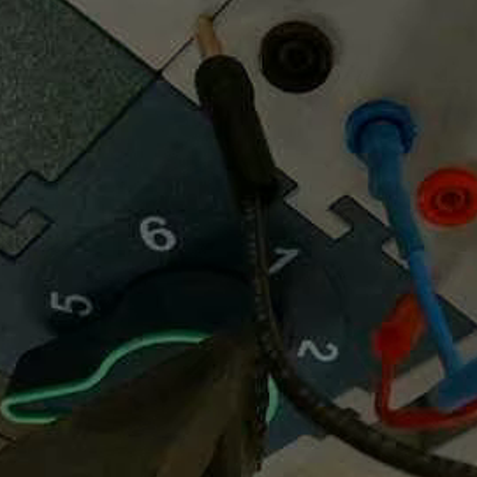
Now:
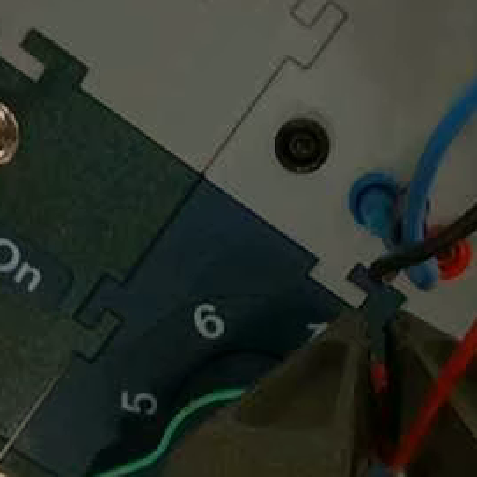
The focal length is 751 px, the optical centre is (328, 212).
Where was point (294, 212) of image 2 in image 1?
[275, 133]
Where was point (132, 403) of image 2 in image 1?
[63, 304]
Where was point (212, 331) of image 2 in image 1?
[161, 244]
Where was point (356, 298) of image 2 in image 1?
[336, 230]
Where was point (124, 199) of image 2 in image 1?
[52, 91]
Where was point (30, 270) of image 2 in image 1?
out of view
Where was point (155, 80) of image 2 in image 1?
out of view
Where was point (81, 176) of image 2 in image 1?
out of view
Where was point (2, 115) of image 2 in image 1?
out of view
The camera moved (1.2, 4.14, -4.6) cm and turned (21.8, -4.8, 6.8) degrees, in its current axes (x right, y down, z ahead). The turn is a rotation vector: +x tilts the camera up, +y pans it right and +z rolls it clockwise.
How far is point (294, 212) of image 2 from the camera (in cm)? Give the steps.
Match in image 1: (275, 133)
Lens distortion: small
With the camera's turn undone = (275, 133) rotated by (-21.8, 4.8, -6.8) degrees = (346, 427)
Disparity in y = 427 - 212 = 215 px
Pixels from centre = 427 - 212 = 215 px
Depth = (focal length * move down - pixels from centre * move ahead) / disparity = (751 * 4.14 - 215 * (-4.6)) / 215 = (3109.14 - (-989)) / 215 = 4098.14 / 215 = 19.1 cm
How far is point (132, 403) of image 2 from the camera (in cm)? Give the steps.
Match in image 1: (63, 304)
Lens distortion: small
With the camera's turn undone = (63, 304) rotated by (-21.8, 4.8, -6.8) degrees = (133, 649)
Disparity in y = 649 - 403 = 246 px
Pixels from centre = 649 - 212 = 437 px
Depth = (focal length * move down - pixels from centre * move ahead) / disparity = (751 * 4.14 - 437 * (-4.6)) / 246 = (3109.14 - (-2010.2)) / 246 = 5119.34 / 246 = 20.8 cm
